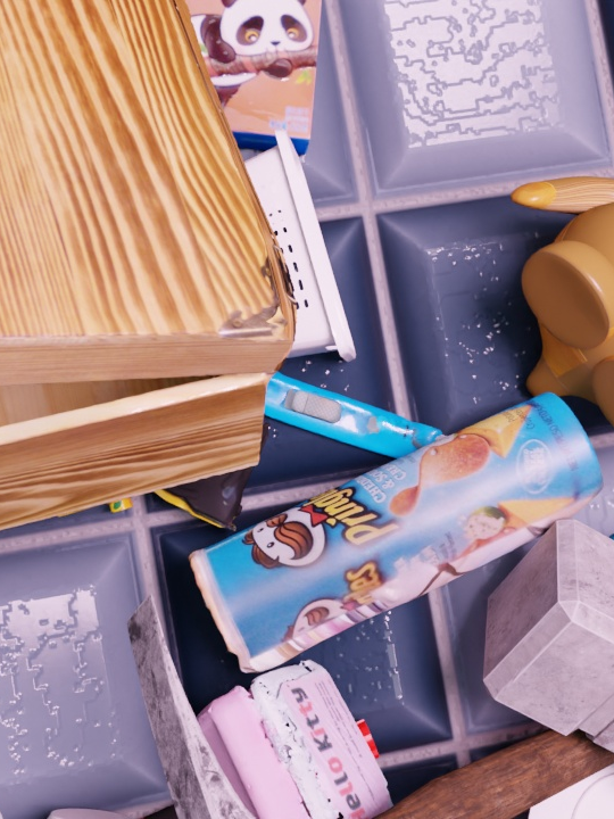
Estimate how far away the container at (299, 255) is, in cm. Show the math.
Opposite edges: (279, 129), (347, 361)
Physical size parallel to the image plane ~ 13.9 cm
Size in pixels = sqrt((347 - 279)**2 + (361 - 129)**2) = 242 px
Focal length ~ 1040 px
Distance = focal length * physical size / size in pixels = 1040 * 13.9 / 242 = 59.7 cm
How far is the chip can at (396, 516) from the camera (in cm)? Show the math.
Opposite edges: (214, 620), (591, 443)
Physical size parallel to the image plane ~ 23.7 cm
Size in pixels = sqrt((591 - 214)**2 + (620 - 443)**2) = 416 px
Distance = focal length * physical size / size in pixels = 1040 * 23.7 / 416 = 59.2 cm
